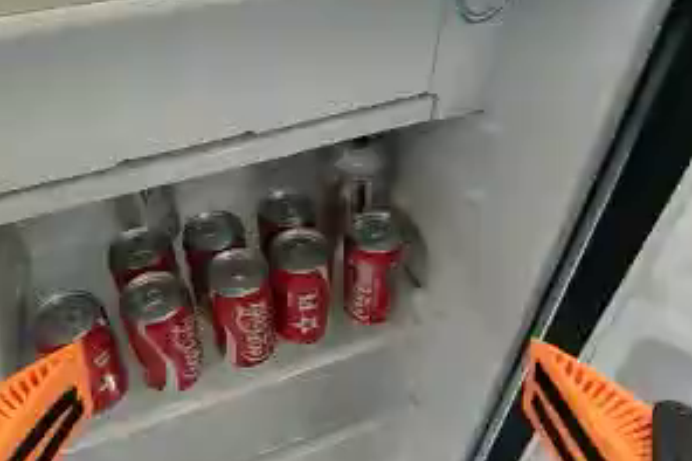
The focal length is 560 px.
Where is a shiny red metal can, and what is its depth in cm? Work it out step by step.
Pixel: (68, 317)
Edge pixels: (44, 301), (125, 385)
Span in pixels = sqrt((125 - 44)**2 + (385 - 301)**2) = 117 px
Physical span ~ 9.9 cm
Distance = focal length * physical span / span in pixels = 560 * 9.9 / 117 = 47.4 cm
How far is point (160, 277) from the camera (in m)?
0.46
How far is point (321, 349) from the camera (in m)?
0.52
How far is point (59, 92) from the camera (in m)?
0.27
